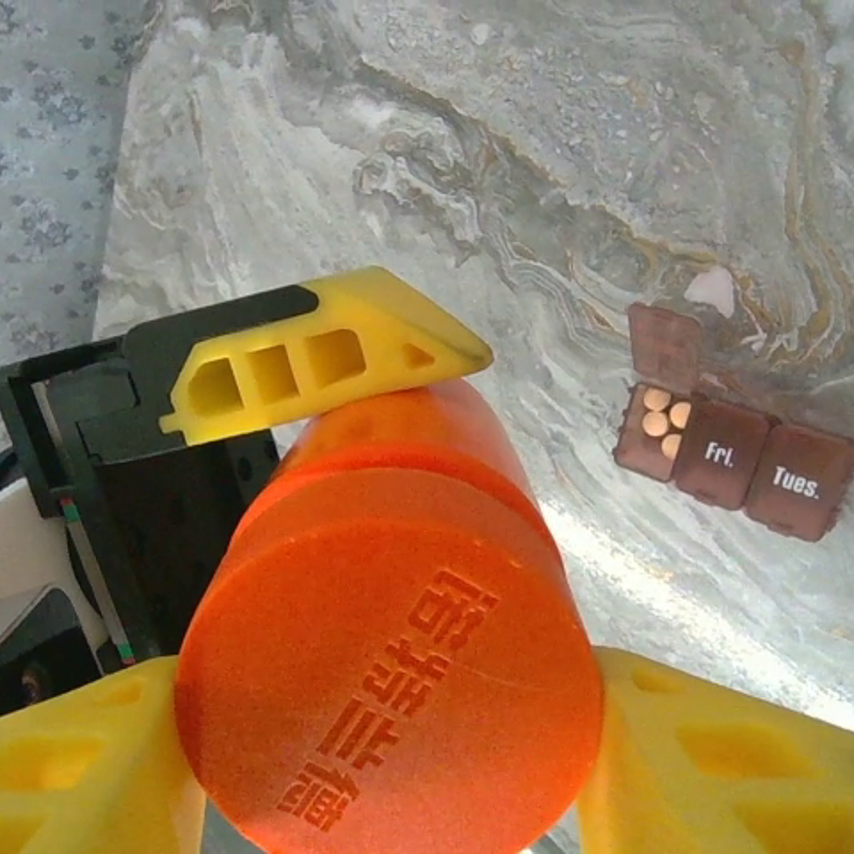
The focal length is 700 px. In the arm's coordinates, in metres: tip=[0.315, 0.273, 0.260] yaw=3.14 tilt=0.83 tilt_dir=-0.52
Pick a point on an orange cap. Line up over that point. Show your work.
Orange cap: at (386, 668)
Where the gripper would land: (387, 690)
Offset right in the image ~ 0.011 m
Offset up in the image ~ 0.010 m
Image right, in the arm's axes = (cos(yaw), sin(yaw)) = (cos(3.14), sin(3.14)) = (-1.000, 0.002)
Image up, in the arm's axes = (-sin(yaw), cos(yaw)) = (-0.002, -1.000)
Move = offset right * image right + offset up * image up = 0.011 * (-1.000, 0.002) + 0.010 * (-0.002, -1.000) = (-0.011, -0.010) m
Target = tip + move = (0.315, 0.273) + (-0.011, -0.010) = (0.304, 0.263) m
Distance to move = sqrt((-0.011)**2 + (-0.010)**2) = 0.015 m
Lined up before the move (within 0.02 m)? 0.015 < 0.02, so yes
